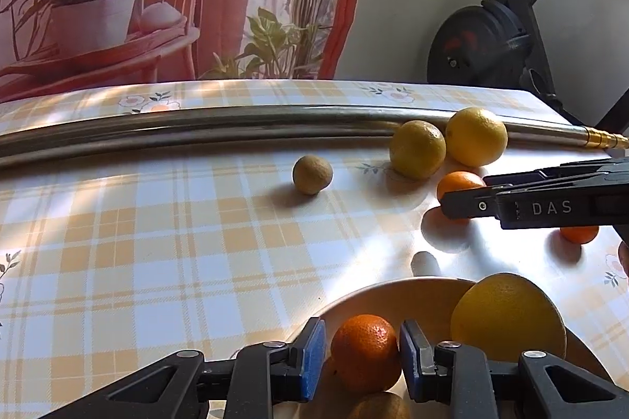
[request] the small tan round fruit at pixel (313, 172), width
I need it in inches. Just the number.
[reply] 1.1
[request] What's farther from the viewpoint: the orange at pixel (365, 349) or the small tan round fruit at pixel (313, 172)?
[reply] small tan round fruit
